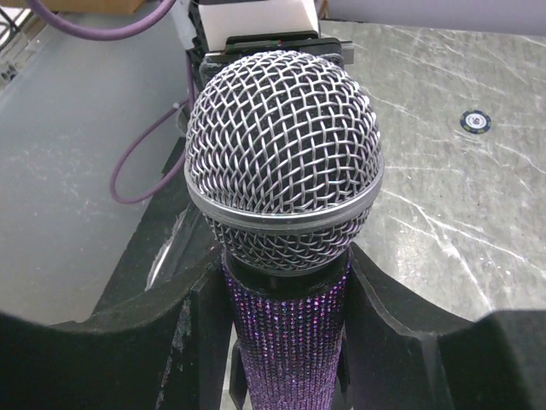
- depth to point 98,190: 53 centimeters.
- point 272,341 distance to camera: 12 centimeters.
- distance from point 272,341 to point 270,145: 7 centimeters.
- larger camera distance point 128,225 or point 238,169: Point 128,225.
